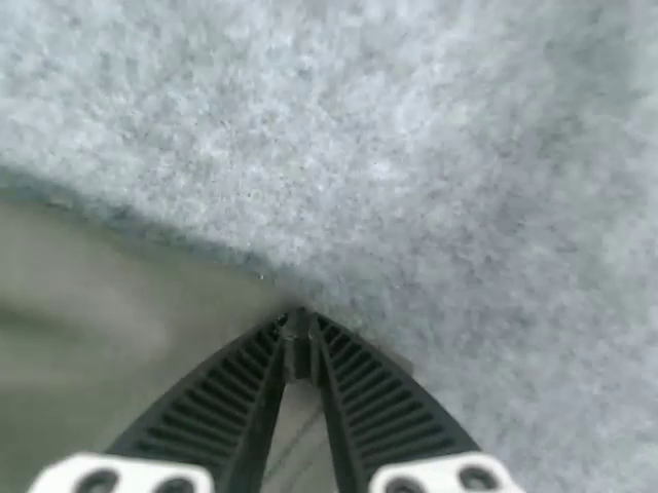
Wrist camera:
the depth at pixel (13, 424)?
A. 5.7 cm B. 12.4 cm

B

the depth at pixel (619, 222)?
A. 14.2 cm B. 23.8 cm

A

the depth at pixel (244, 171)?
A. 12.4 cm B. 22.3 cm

A

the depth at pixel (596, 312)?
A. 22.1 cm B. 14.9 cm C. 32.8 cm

B

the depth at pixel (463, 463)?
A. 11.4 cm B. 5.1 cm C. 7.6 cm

C

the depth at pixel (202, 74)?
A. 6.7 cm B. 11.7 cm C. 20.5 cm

B

